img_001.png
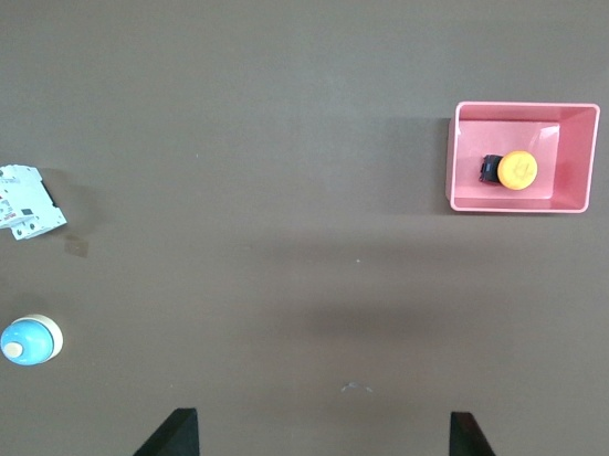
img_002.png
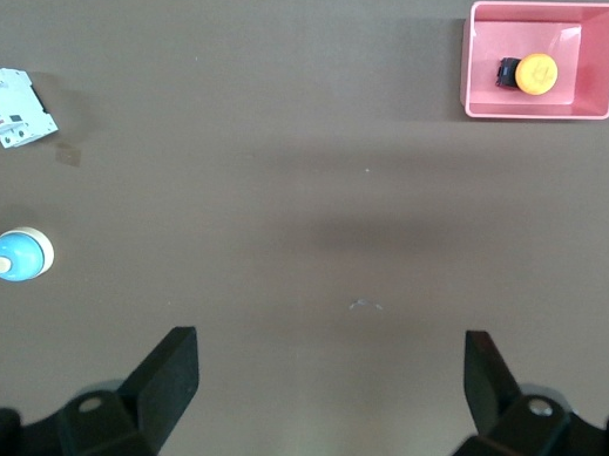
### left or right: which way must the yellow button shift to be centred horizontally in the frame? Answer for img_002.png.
left

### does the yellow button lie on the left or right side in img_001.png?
right

